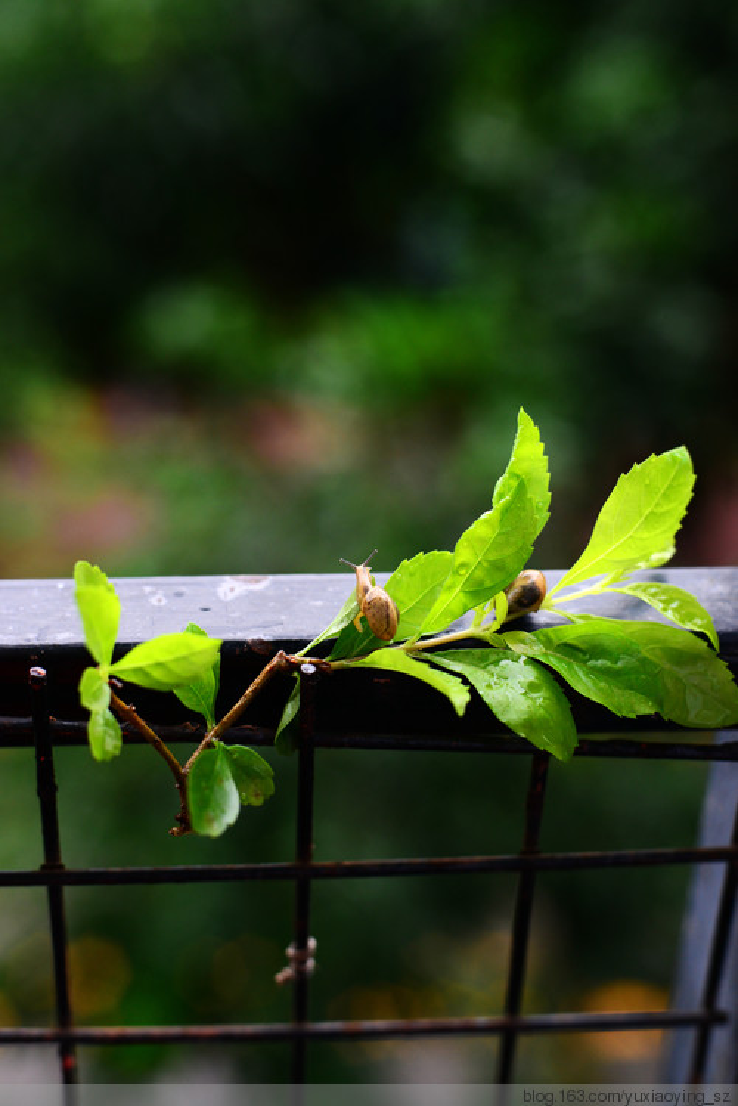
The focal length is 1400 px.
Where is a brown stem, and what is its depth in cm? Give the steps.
Position in the image: (163, 752)
Opposite edges: (111, 688), (191, 830)
Span in the image = √((191 - 111)² + (830 - 688)²) = 163 px
Real span ≈ 3.2 cm
Distance = focal length × real span / span in the image = 1400 × 3.2 / 163 = 27.5 cm
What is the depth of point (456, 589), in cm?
28.5
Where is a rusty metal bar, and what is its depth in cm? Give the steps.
Position in the image: (52, 866)
Opposite edges: (37, 668), (70, 1105)
Span in the image = √((70 - 37)² + (1105 - 668)²) = 438 px
Real span ≈ 9.9 cm
Distance = focal length × real span / span in the image = 1400 × 9.9 / 438 = 31.6 cm
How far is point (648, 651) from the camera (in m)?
0.292
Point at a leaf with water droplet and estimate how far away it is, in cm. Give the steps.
Position in the image: (499, 533)
Opposite edges: (434, 631), (538, 430)
Span in the image = √((538 - 434)² + (631 - 430)²) = 226 px
Real span ≈ 4.6 cm
Distance = focal length × real span / span in the image = 1400 × 4.6 / 226 = 28.5 cm
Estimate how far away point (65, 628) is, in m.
0.298
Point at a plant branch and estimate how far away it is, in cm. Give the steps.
Position in the image: (250, 696)
Opposite edges: (182, 770), (298, 656)
Span in the image = √((298 - 182)² + (770 - 656)²) = 163 px
Real span ≈ 3.3 cm
Distance = focal length × real span / span in the image = 1400 × 3.3 / 163 = 28.3 cm
